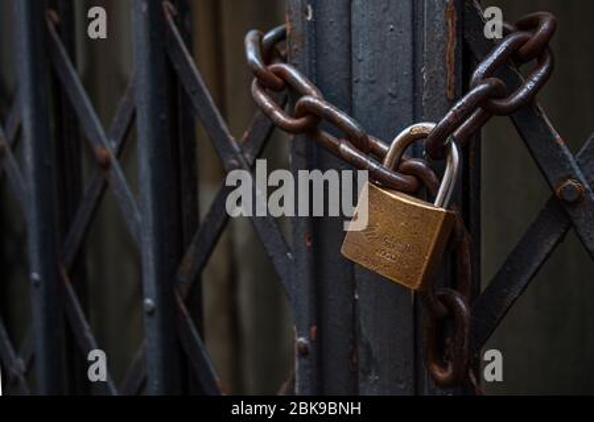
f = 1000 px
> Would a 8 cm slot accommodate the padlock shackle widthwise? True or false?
true
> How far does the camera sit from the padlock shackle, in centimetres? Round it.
48 cm
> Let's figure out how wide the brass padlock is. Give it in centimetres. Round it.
5 cm
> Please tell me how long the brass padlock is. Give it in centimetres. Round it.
7 cm
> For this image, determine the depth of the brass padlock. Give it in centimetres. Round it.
47 cm
